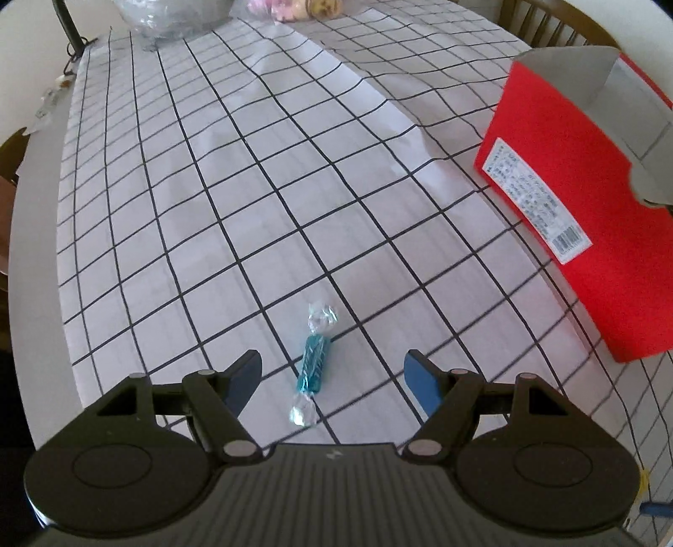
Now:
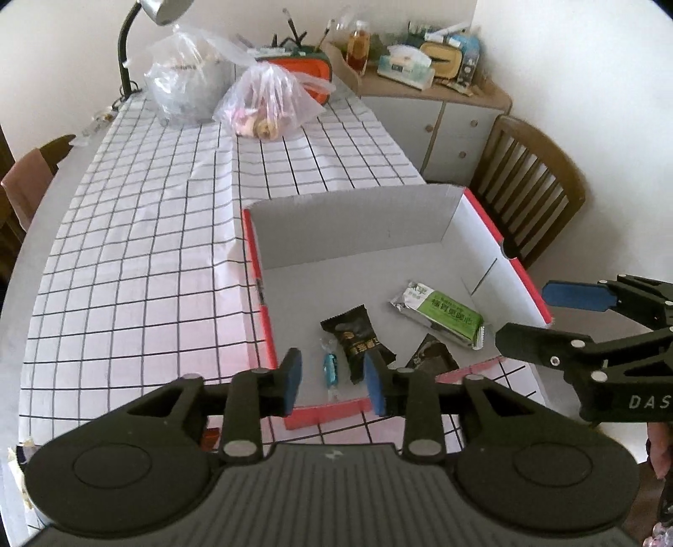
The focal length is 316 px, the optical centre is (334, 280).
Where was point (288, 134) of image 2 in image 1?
[350, 10]
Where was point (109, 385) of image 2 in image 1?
hidden
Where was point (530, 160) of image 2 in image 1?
[552, 22]
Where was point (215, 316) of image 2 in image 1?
[473, 248]
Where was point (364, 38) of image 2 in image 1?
out of view
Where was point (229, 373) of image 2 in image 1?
[543, 326]
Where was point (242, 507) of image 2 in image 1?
on the gripper
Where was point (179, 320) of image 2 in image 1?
[422, 279]
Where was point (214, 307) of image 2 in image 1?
[462, 235]
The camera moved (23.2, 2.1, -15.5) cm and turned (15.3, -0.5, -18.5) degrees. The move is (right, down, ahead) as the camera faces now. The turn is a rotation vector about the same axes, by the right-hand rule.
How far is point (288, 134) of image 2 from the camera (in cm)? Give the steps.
In image 1: (350, 10)
Lens distortion: too large to triangulate
Depth by eye ≈ 58.8 cm
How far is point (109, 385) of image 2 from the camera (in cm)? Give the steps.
In image 1: hidden, so can't triangulate
Depth by eye ≈ 28.0 cm
